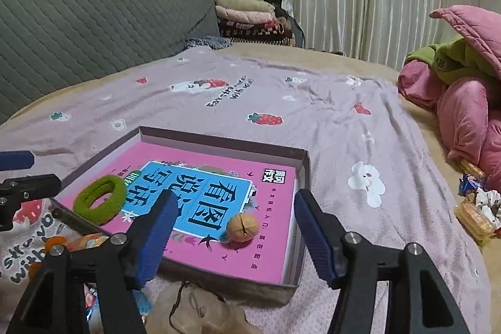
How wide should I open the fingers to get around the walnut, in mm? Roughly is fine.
30 mm
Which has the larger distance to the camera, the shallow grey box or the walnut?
the shallow grey box
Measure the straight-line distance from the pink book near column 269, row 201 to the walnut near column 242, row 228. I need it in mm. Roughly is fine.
83 mm
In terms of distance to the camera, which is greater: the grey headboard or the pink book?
the grey headboard
